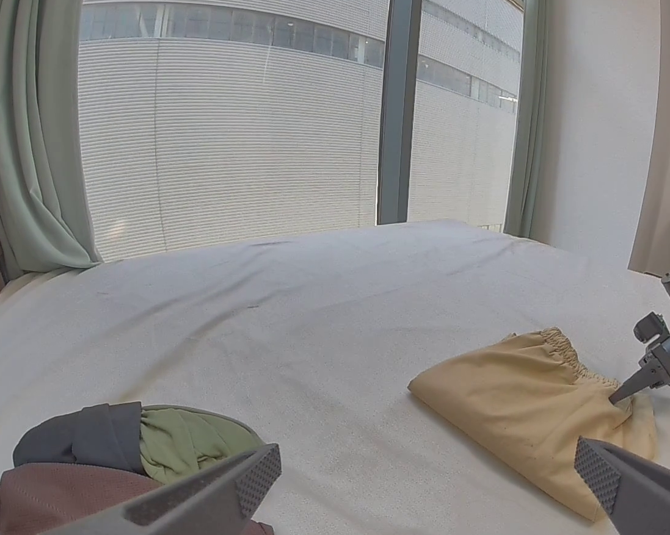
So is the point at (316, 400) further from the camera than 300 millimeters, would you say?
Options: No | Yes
Yes
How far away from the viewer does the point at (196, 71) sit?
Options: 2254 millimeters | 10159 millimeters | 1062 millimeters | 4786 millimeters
1062 millimeters
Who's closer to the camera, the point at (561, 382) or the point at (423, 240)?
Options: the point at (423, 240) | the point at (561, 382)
the point at (561, 382)
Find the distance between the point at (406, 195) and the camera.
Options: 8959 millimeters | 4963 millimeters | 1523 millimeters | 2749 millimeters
1523 millimeters
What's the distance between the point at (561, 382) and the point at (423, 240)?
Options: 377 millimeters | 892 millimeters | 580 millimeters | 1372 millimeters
892 millimeters
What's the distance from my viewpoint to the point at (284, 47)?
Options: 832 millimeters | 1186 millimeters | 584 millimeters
1186 millimeters
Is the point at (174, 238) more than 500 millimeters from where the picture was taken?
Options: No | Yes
Yes
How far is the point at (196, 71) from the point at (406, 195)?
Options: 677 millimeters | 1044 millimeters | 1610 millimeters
1044 millimeters
